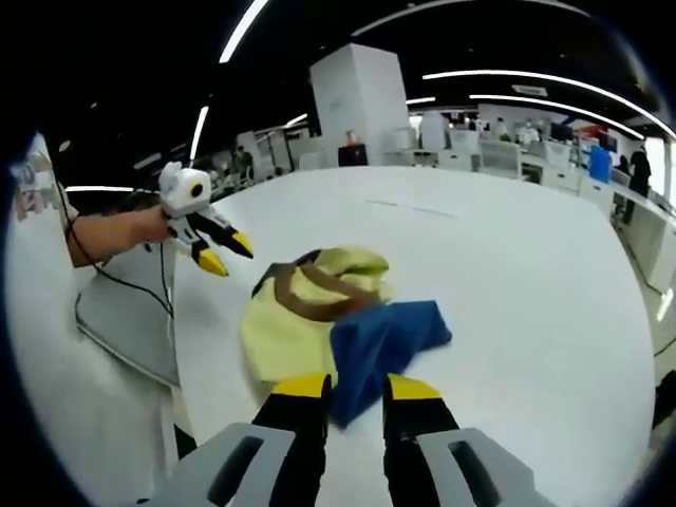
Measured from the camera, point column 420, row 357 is 7.4 in away.
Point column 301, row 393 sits 3.2 in from the camera.
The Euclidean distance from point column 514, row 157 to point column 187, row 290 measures 93.5 in.
